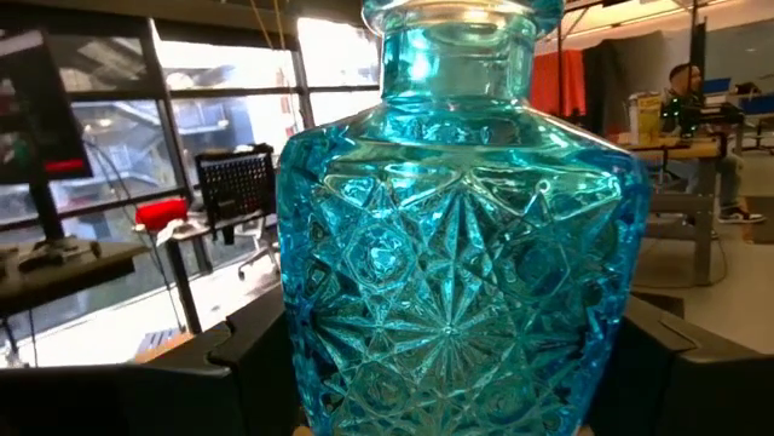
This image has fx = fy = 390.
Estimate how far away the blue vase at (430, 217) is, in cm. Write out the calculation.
Real size ≈ 6.6 cm
Edge pixels: (279, 218), (645, 216)
Size in pixels = √((645 - 279)² + (218 - 216)²) = 366 px
Depth = focal length · real size / size in pixels = 390 · 6.6 / 366 = 7.0 cm
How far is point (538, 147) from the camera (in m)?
0.071
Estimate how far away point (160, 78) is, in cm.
341.8
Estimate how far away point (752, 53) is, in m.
4.221
